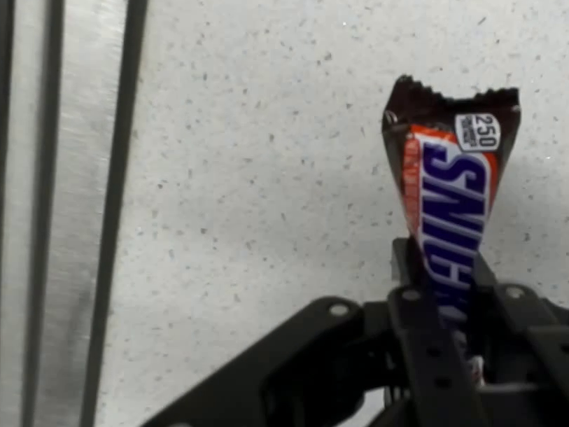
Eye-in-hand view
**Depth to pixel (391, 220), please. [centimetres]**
Roughly 23.4 centimetres.

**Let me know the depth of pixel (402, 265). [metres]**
About 0.141 metres from the camera.

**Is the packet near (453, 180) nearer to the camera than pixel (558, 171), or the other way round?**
Looks like the packet near (453, 180).

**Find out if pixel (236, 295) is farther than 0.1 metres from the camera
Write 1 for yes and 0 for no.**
1

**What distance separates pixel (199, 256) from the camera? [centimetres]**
Close to 24.6 centimetres.

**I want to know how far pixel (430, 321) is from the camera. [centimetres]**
It's about 10.5 centimetres away.

